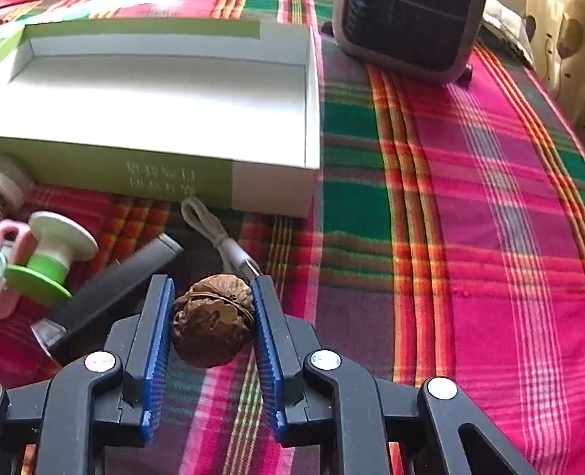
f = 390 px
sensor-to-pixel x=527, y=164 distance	24.5 centimetres
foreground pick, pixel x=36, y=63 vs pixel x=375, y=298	Pixel x=375, y=298
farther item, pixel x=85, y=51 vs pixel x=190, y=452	Pixel x=85, y=51
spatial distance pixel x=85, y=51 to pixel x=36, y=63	4.7 centimetres
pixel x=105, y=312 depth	12.4 centimetres
